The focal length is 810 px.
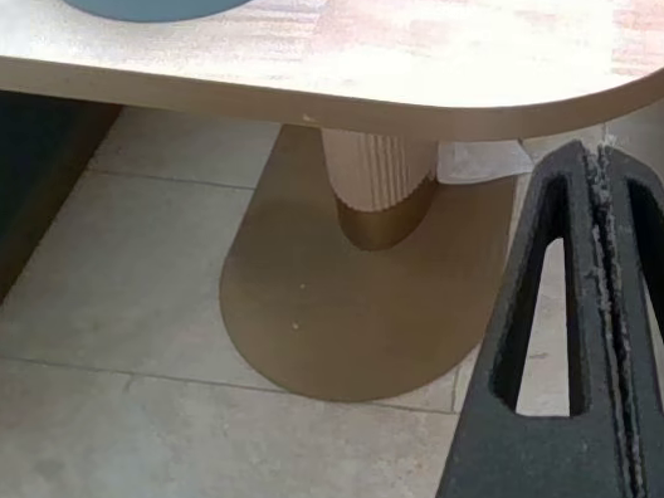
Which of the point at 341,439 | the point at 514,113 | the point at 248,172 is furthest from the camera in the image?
the point at 248,172

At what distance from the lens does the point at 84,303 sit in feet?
4.007

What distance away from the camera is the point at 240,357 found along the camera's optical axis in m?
1.141

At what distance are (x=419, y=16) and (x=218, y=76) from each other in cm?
9.2

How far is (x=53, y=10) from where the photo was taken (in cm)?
38.9

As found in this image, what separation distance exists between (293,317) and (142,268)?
236mm

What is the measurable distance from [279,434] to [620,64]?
0.818m

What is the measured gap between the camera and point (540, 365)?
107.2 centimetres

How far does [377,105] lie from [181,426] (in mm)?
830

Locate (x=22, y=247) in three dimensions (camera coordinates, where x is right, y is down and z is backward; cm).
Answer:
(-41.4, -0.5, -123.8)

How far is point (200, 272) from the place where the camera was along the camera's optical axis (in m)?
1.231

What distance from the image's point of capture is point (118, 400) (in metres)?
1.126

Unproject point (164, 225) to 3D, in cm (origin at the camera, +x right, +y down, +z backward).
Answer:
(-23.9, -3.6, -129.1)

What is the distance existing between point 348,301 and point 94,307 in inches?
13.61

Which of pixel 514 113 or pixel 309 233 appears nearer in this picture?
pixel 514 113

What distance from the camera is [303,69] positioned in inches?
13.81

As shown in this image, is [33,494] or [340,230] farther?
[340,230]

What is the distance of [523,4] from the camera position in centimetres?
36.6

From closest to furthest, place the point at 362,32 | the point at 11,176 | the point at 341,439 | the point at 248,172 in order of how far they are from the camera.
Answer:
the point at 362,32 → the point at 341,439 → the point at 11,176 → the point at 248,172

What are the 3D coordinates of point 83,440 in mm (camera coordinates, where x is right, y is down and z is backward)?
(-294, 234, -1099)

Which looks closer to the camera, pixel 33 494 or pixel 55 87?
pixel 55 87

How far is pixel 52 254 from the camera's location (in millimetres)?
1281

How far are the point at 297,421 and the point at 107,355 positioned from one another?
275 mm
